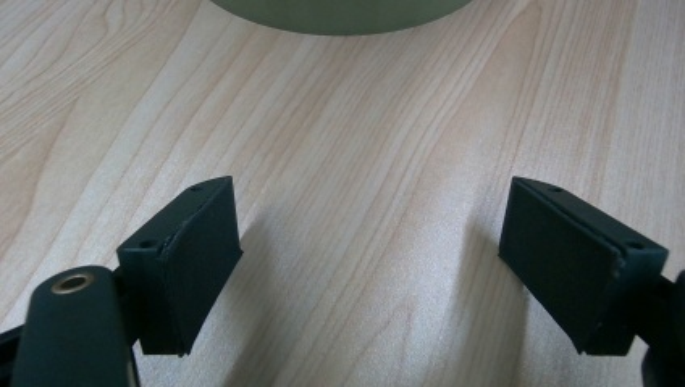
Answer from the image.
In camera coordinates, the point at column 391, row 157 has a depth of 11.6 centimetres.
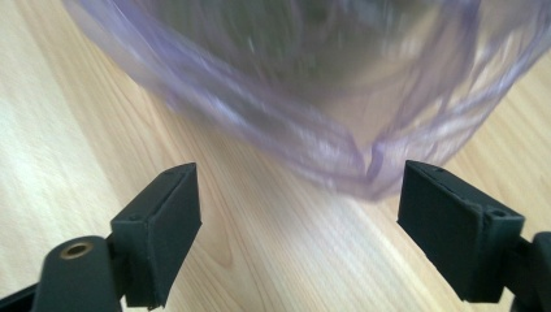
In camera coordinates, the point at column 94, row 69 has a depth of 19.3 centimetres.
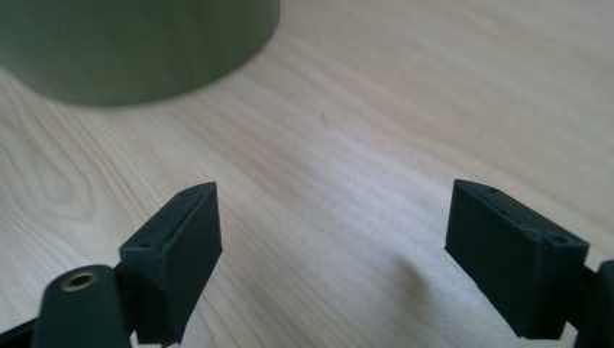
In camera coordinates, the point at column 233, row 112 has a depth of 15.3 centimetres.
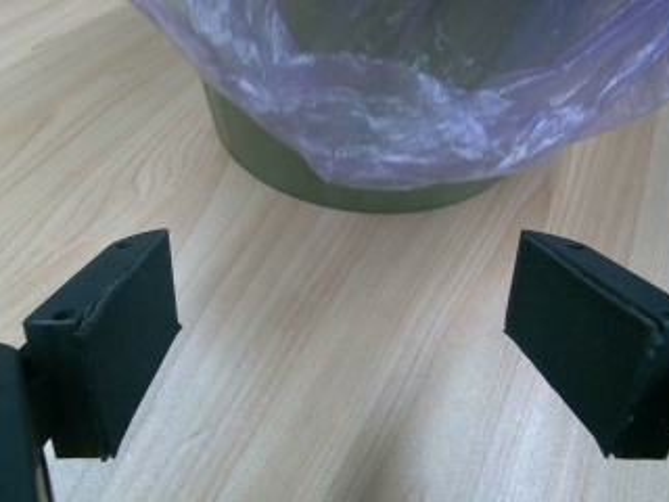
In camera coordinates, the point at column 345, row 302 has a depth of 16.7 centimetres.
